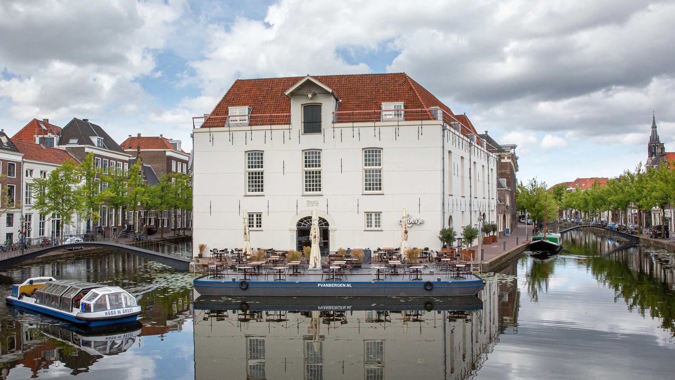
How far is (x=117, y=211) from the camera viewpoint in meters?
61.6

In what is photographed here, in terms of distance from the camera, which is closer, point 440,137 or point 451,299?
point 451,299

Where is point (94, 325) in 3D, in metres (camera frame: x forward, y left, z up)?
(18.08, 8.69, -4.86)

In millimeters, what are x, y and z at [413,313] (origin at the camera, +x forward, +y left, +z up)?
(19478, -2936, -4725)

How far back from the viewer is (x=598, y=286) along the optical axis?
2699 centimetres

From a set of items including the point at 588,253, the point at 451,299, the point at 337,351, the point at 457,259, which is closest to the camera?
the point at 337,351

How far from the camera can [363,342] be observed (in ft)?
50.1

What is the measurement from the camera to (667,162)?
60.6 m

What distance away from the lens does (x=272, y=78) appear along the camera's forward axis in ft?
126

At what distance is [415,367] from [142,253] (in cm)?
2450

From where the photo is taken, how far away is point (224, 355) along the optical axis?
14.2 m

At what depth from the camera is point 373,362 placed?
13335 millimetres

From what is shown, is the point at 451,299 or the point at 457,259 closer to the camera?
the point at 451,299

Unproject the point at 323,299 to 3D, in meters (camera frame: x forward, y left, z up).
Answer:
(22.14, 0.61, -4.79)

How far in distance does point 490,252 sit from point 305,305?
70.0 ft

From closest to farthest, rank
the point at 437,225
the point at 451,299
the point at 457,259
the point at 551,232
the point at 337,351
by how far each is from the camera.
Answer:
the point at 337,351, the point at 451,299, the point at 457,259, the point at 437,225, the point at 551,232

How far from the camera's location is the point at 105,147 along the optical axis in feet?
213

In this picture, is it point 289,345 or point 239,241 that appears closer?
point 289,345

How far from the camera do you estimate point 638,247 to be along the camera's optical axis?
5336cm

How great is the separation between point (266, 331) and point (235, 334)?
3.32 feet

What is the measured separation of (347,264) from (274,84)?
1793 cm

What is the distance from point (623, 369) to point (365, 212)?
69.5 feet

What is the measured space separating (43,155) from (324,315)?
44135mm
